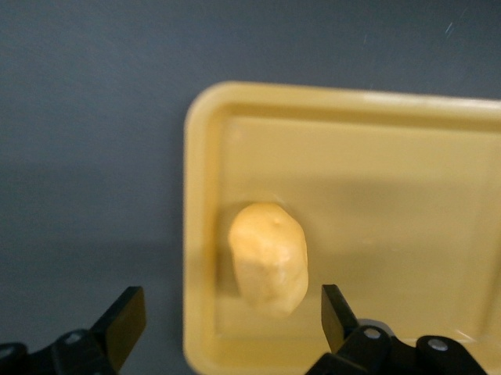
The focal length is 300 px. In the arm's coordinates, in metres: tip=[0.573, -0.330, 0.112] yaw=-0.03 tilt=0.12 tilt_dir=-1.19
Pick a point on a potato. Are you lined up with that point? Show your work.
Potato: pixel (267, 240)
Spot straight below the gripper: (235, 252)
Offset right in the image ≈ 0.025 m
Offset up in the image ≈ 0.011 m
Image right, in the arm's axes = (cos(yaw), sin(yaw)) = (cos(-0.03), sin(-0.03)) = (1.000, -0.030)
Image up, in the arm's axes = (-sin(yaw), cos(yaw)) = (0.030, 1.000)
Move = offset right · image right + offset up · image up = 0.025 · (1.000, -0.030) + 0.011 · (0.030, 1.000) = (0.025, 0.010) m
Target = tip + move = (0.573, -0.330) + (0.025, 0.010) = (0.598, -0.320) m
Length of the move = √(0.025² + 0.010²) = 0.027 m
Lined up (within 0.02 m)? 0.027 ≥ 0.02, so no
